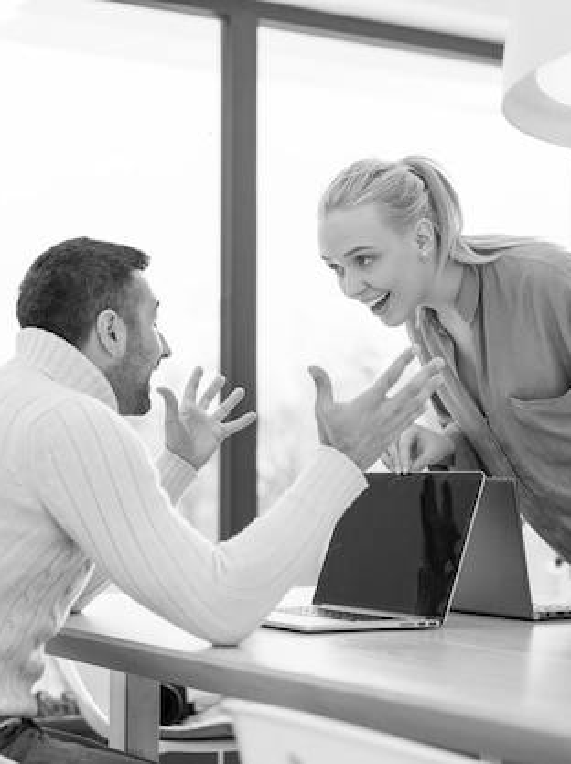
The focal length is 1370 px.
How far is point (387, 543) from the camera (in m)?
1.993
